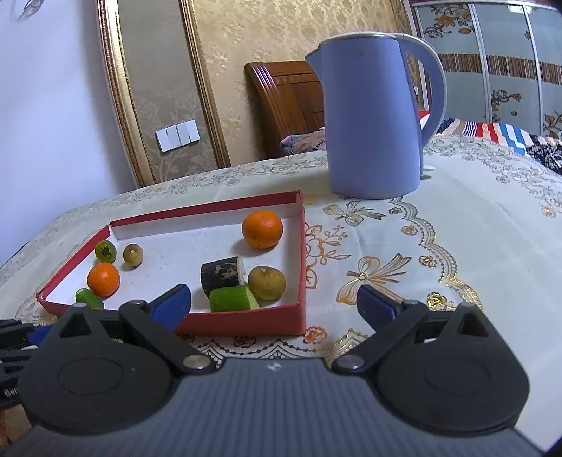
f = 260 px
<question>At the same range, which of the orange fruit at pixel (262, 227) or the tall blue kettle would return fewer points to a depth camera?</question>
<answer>The orange fruit</answer>
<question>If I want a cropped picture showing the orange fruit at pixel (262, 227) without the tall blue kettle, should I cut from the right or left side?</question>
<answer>Right</answer>
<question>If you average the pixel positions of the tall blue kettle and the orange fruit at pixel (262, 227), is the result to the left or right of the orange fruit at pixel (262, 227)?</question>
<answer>Right</answer>
